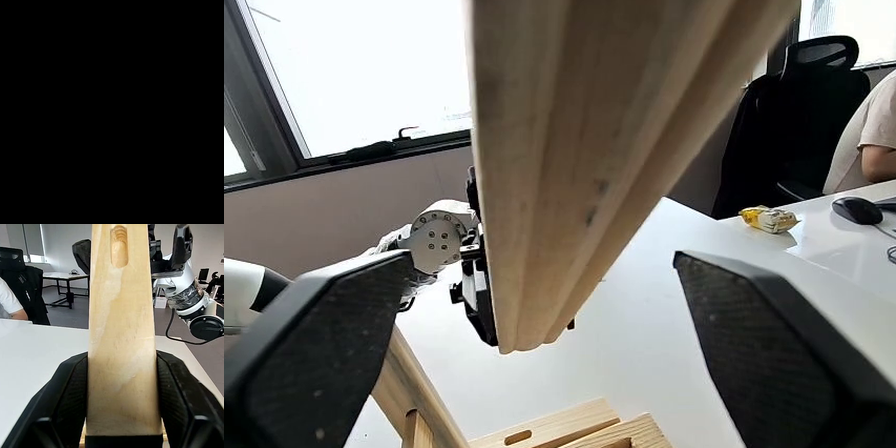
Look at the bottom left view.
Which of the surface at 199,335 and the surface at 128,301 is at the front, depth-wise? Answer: surface at 128,301
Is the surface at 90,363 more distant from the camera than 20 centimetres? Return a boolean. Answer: False
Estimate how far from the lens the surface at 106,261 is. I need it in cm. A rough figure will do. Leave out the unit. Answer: 9
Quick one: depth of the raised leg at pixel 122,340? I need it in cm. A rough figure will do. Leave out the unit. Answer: 8
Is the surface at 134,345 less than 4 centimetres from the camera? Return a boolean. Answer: False
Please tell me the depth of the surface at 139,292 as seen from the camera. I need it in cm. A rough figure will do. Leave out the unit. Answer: 9
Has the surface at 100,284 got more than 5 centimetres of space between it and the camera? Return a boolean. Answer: True
